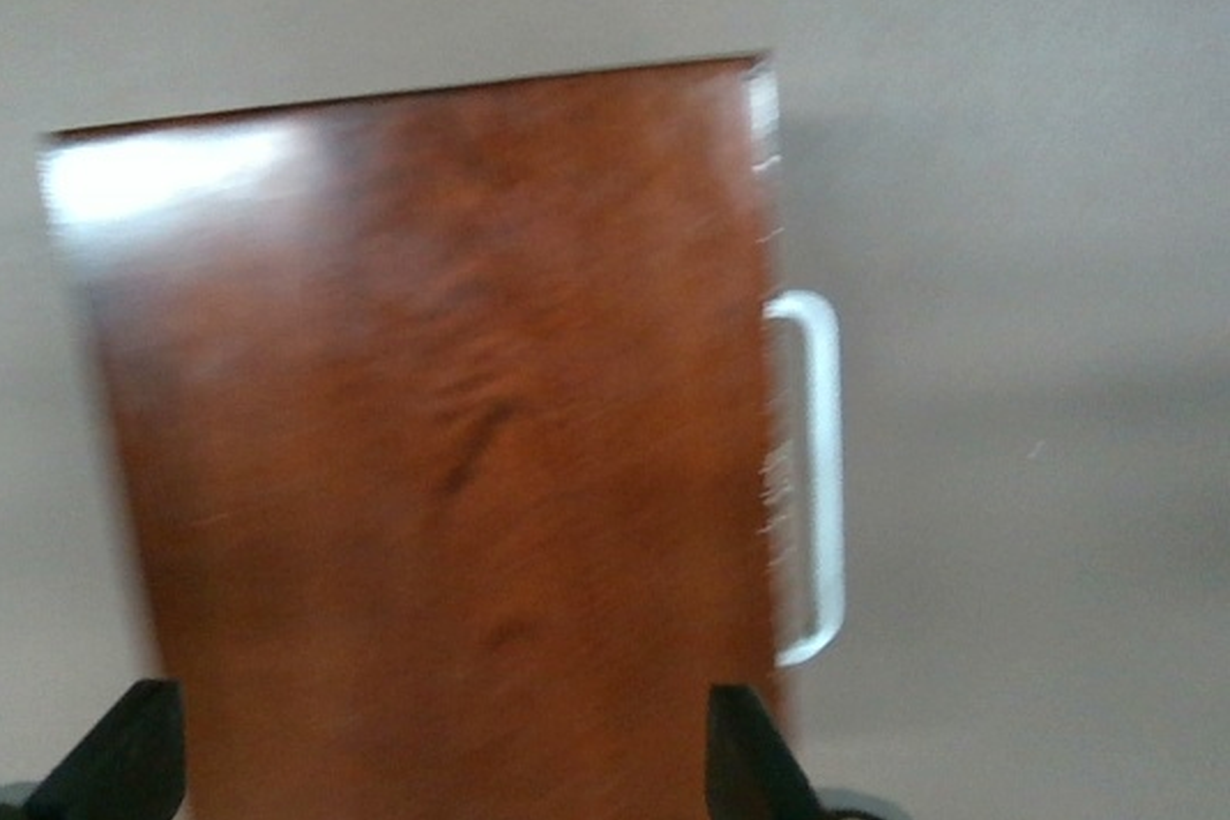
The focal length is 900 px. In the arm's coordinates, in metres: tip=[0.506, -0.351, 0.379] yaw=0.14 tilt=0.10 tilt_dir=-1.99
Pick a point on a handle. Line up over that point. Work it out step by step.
Handle: pixel (807, 312)
Where the gripper would land: (497, 476)
Gap right in the picture ≈ 0.172 m
Gap up in the picture ≈ 0.042 m
Picture right, in the arm's axes = (cos(yaw), sin(yaw)) = (cos(0.14), sin(0.14)) = (0.990, 0.140)
Picture up, in the arm's axes = (-sin(yaw), cos(yaw)) = (-0.140, 0.990)
Move = gap right * picture right + gap up * picture up = 0.172 * (0.990, 0.140) + 0.042 * (-0.140, 0.990) = (0.164, 0.066) m
Target = tip + move = (0.506, -0.351) + (0.164, 0.066) = (0.670, -0.285) m
Length of the move = sqrt(0.164^2 + 0.066^2) = 0.177 m
Lined up before the move (within 0.02 m)? 0.177 >= 0.02, so no
